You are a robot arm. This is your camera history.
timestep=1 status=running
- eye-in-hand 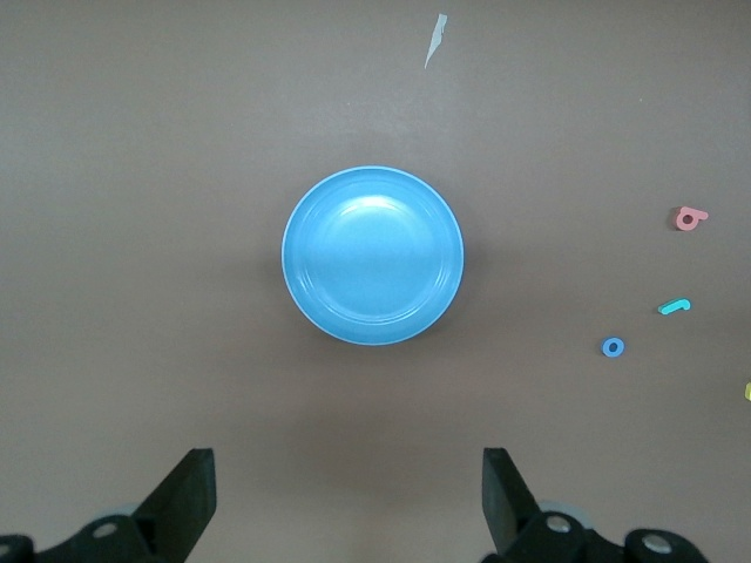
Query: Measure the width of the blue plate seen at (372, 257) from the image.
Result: 198 mm
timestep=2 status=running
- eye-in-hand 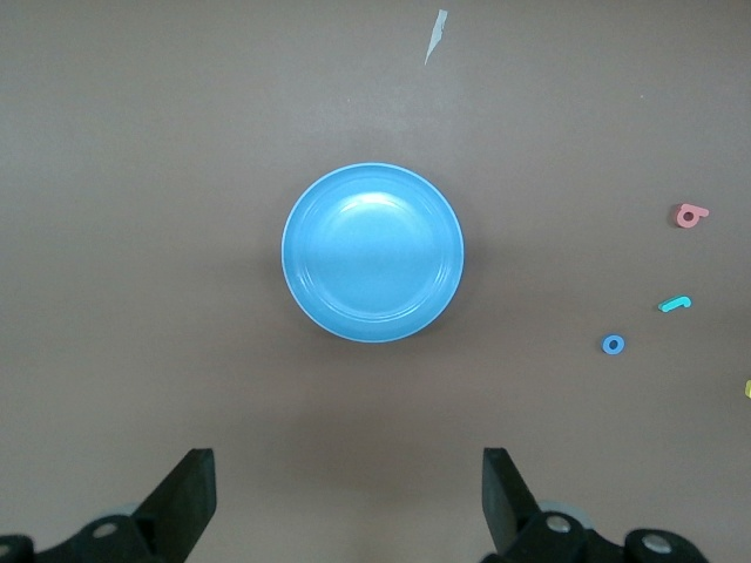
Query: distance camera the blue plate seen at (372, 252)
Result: 513 mm
